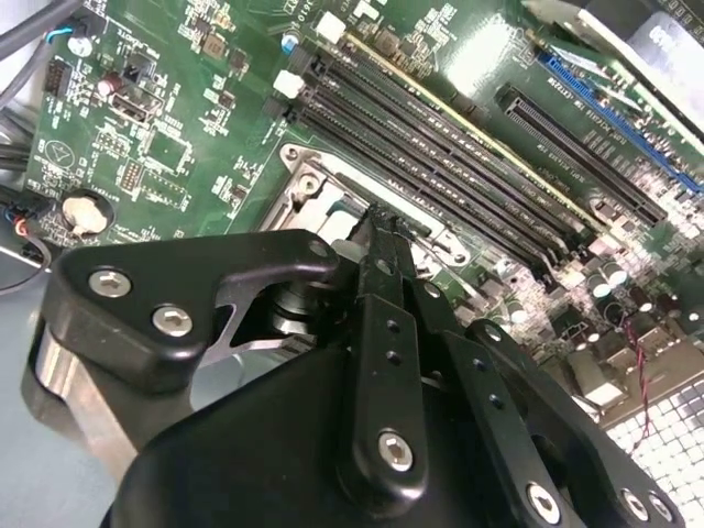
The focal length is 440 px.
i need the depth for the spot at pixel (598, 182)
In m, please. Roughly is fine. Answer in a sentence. The camera sees the spot at pixel (598, 182) at a depth of 0.18 meters.
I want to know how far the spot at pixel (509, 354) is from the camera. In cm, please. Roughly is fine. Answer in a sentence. From where the picture was taken, the spot at pixel (509, 354) is about 11 centimeters away.
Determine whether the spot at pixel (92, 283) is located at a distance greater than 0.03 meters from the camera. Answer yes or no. Yes.
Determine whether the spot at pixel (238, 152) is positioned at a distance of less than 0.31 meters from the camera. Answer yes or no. Yes.
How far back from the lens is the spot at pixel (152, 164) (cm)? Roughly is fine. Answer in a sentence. The spot at pixel (152, 164) appears at a camera distance of 19 centimeters.
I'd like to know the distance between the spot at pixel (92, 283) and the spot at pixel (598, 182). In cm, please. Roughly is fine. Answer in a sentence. A string stretched from the spot at pixel (92, 283) to the spot at pixel (598, 182) would measure 18 centimeters.
